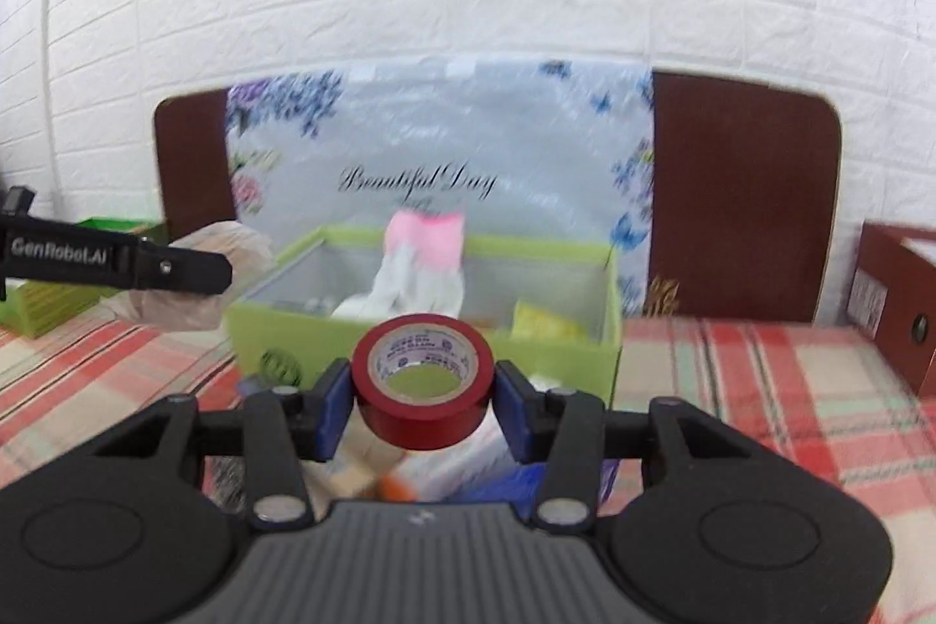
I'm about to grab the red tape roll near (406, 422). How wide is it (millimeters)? The real width of the red tape roll near (406, 422) is roughly 37mm.
